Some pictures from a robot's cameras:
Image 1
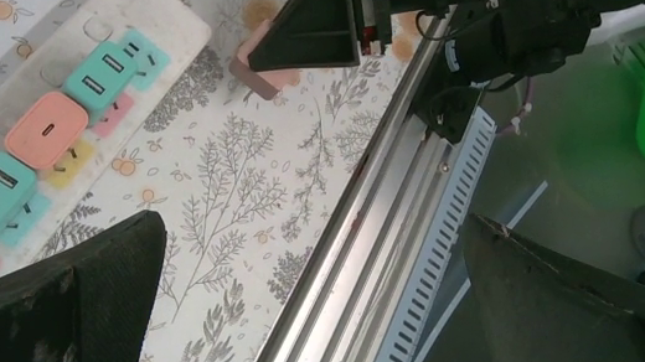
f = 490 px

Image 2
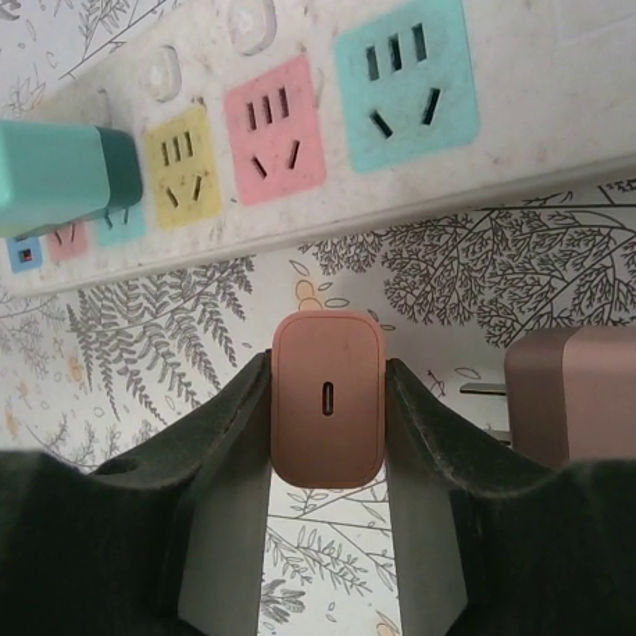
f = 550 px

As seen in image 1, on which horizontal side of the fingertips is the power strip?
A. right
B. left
B.
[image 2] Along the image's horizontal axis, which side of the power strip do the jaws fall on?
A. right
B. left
B.
